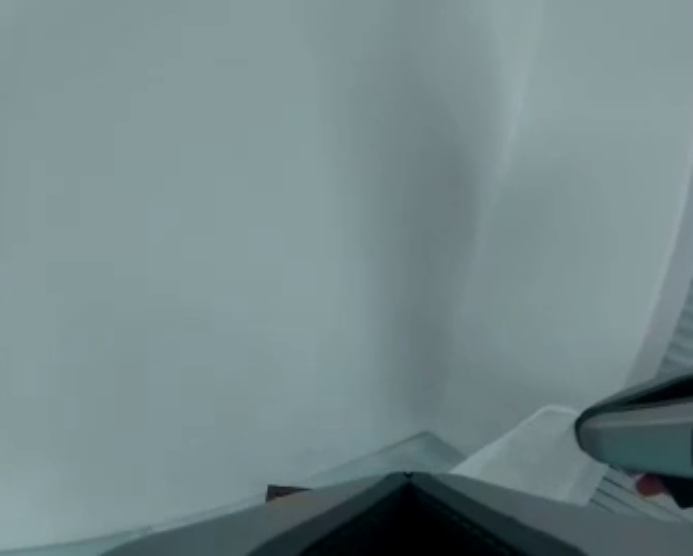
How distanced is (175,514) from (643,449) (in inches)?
16.67

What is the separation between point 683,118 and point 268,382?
0.615 metres

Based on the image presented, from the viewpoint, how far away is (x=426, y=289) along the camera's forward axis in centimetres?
43.8

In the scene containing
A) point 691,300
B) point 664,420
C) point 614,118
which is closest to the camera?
point 664,420

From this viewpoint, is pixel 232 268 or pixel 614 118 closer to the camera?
pixel 232 268

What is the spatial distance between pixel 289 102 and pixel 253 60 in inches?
1.83

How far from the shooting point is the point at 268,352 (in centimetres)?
32.2

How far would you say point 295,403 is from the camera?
13.96 inches

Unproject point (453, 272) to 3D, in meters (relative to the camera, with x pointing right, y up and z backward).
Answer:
(0.162, 0.011, -0.466)

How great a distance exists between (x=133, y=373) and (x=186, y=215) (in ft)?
0.453

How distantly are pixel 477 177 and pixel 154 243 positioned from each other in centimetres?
41.0

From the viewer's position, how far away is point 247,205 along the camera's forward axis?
279 mm

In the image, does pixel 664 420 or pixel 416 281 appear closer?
pixel 664 420

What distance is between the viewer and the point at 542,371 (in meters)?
0.391

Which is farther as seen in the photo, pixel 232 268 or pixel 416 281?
pixel 416 281

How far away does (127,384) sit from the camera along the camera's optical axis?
0.248 metres

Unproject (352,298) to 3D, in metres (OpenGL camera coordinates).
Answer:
(0.007, -0.023, -0.368)

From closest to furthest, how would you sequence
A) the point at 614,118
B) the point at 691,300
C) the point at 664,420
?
the point at 664,420 < the point at 691,300 < the point at 614,118

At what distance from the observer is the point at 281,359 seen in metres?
0.332

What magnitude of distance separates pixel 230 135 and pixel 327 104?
96mm

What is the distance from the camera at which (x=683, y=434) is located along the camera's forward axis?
0.073 metres

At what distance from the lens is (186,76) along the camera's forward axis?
22.4cm

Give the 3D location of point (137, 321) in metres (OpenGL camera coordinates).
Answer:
(-0.172, -0.030, -0.247)
